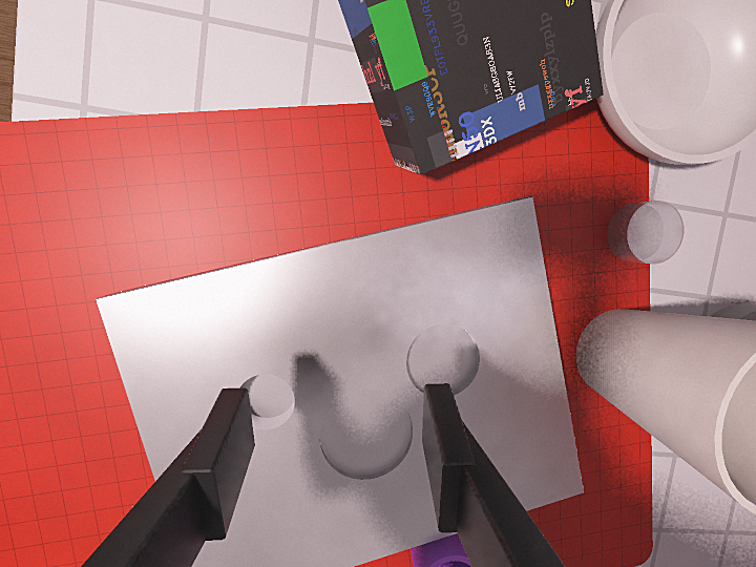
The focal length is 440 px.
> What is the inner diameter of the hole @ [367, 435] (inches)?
2 inches
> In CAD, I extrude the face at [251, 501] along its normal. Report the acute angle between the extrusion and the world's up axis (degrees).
0 deg
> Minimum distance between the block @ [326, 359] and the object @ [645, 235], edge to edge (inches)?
2 inches
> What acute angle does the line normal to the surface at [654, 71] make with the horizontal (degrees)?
90 deg
